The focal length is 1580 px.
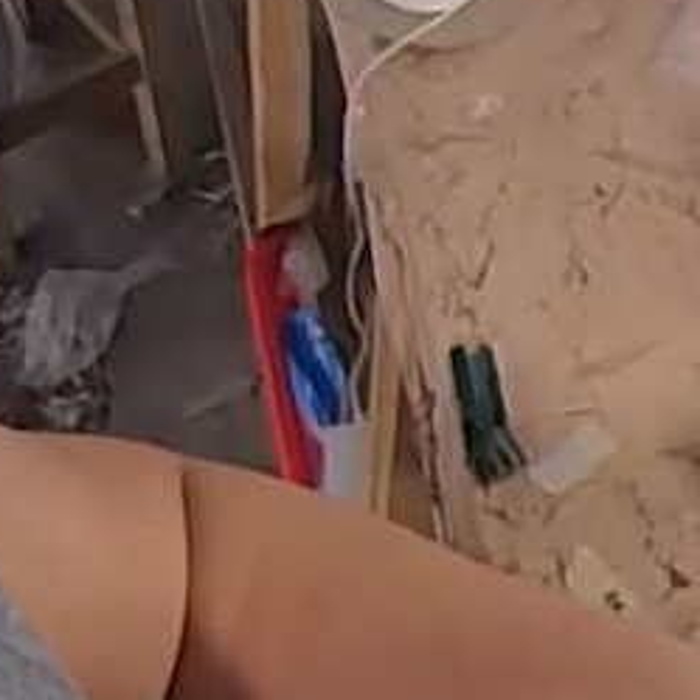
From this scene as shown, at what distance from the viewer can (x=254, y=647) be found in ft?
1.418

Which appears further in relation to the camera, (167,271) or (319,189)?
(167,271)

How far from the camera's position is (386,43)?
66.0 cm

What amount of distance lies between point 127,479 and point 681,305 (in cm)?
24.5

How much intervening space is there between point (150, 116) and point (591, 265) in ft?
3.255

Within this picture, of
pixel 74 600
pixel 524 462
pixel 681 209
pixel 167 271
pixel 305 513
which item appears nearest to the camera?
pixel 74 600

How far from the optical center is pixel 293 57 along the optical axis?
109.1cm

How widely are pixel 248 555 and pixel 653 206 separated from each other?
259 millimetres

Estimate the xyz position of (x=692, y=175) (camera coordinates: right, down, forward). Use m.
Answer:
(0.139, -0.070, 0.632)

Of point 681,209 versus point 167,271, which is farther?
point 167,271

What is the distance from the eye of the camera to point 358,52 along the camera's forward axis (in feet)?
2.202

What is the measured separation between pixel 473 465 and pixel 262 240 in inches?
26.13

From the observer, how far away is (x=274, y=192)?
3.866 feet

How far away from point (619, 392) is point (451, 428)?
2.48 inches

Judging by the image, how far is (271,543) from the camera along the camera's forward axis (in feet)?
1.463

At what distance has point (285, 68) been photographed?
3.598 ft

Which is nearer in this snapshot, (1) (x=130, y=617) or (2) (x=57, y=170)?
(1) (x=130, y=617)

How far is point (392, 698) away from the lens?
41.7 centimetres

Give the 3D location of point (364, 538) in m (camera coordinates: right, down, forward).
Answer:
(0.004, 0.052, 0.448)

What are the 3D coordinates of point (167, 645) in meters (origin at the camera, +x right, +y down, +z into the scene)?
(-0.048, 0.077, 0.425)

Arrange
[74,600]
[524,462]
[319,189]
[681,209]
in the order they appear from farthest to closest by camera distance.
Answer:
[319,189]
[681,209]
[524,462]
[74,600]

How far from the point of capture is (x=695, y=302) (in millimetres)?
595

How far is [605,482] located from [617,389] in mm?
37
